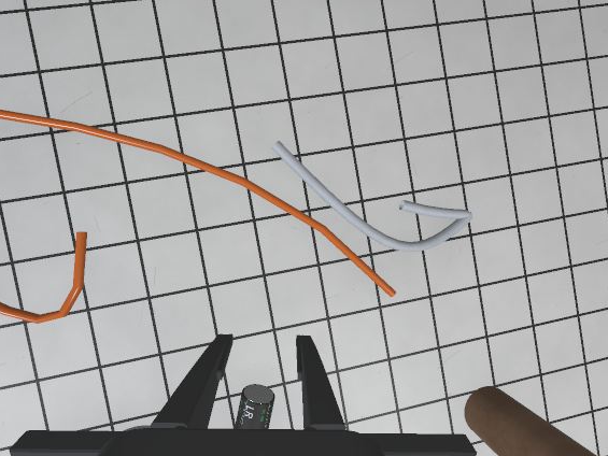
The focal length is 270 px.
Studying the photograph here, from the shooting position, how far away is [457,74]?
20.0 centimetres

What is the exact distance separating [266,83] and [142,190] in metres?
0.106

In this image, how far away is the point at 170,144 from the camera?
0.172m

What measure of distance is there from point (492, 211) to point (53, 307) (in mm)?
299

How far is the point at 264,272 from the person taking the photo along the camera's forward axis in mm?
180

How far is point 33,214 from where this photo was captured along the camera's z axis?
16.0cm

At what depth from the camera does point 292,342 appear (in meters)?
0.183

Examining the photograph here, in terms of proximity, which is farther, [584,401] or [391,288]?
[584,401]

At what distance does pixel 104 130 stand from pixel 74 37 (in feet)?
0.202

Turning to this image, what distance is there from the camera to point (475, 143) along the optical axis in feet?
0.661

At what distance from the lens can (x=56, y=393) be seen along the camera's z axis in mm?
162

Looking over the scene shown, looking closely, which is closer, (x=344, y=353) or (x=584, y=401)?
(x=344, y=353)

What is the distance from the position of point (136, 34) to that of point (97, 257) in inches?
5.59

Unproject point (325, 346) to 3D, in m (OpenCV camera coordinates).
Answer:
(0.015, 0.081, 0.186)

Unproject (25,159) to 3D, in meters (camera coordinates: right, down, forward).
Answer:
(-0.170, -0.041, 0.160)

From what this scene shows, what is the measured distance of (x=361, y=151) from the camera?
190 mm
